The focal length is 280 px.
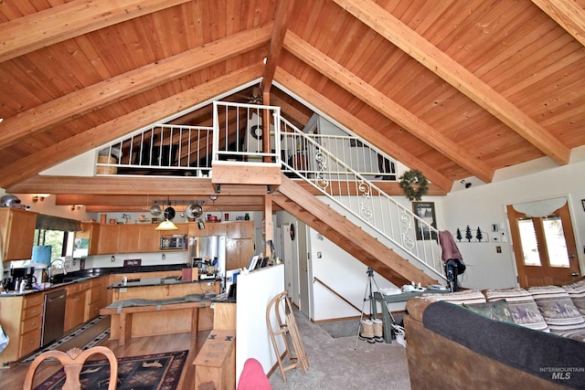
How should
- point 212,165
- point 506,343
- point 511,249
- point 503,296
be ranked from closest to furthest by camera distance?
point 506,343 → point 503,296 → point 212,165 → point 511,249

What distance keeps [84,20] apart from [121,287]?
4.00 meters

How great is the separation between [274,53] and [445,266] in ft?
14.5

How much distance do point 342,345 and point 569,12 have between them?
4.55 metres

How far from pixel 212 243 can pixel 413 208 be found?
5084 millimetres

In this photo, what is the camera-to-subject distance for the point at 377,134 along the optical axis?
576 cm

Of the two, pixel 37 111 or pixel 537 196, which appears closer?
pixel 37 111

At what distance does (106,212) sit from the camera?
7.41 meters

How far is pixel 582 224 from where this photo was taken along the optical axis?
149 inches

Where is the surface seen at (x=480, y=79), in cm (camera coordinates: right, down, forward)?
(250, -154, 369)

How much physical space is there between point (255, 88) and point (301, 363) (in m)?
5.84

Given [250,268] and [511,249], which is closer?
[250,268]

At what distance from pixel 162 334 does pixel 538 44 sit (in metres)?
6.60

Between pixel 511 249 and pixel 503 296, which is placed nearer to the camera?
pixel 503 296

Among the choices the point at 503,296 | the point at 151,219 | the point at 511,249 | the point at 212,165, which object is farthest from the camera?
the point at 151,219

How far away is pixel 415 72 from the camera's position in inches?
162

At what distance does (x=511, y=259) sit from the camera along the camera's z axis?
4.71m

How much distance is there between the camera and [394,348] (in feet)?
12.8

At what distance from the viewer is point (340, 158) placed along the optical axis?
6.49 metres

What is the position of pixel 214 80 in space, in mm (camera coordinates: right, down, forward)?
(-1396, -2040, 4949)

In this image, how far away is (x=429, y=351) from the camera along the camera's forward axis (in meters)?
2.17

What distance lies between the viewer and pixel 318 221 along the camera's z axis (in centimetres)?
477

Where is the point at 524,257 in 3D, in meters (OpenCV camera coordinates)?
(3.79, 1.02, 4.54)
